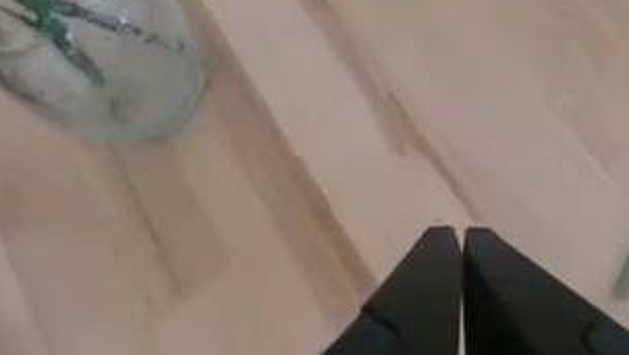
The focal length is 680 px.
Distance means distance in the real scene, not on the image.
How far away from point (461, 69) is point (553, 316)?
209 millimetres

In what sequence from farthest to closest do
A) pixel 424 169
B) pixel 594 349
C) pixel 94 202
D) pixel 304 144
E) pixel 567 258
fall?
pixel 94 202, pixel 304 144, pixel 424 169, pixel 567 258, pixel 594 349

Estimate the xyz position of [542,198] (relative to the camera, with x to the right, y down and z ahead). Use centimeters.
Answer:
(8.6, 0.8, 24.4)

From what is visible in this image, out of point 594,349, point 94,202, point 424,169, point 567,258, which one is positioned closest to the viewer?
point 594,349

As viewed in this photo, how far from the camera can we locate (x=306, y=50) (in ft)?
0.98

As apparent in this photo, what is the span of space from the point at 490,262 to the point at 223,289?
211 millimetres

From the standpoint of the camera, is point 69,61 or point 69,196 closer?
point 69,61

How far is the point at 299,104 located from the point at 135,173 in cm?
8.4

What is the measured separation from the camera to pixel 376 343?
0.07 m

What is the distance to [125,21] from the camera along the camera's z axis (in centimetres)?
26.5

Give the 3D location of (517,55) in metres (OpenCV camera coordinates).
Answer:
(0.083, -0.050, 0.260)

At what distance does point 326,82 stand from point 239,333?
11.0 centimetres

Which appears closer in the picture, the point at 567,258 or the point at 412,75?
the point at 567,258

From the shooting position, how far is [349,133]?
28.1 cm

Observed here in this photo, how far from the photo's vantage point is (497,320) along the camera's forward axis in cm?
7.8

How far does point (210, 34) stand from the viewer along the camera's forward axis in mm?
321

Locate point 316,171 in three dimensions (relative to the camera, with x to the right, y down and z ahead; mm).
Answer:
(2, -3, 283)

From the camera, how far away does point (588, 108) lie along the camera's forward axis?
9.63 inches

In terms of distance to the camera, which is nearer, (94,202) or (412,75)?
(412,75)

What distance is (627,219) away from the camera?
231 mm

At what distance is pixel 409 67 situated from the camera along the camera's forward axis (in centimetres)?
27.7

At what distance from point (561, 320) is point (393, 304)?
0.02 meters

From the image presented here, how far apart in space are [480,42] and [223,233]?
135 millimetres
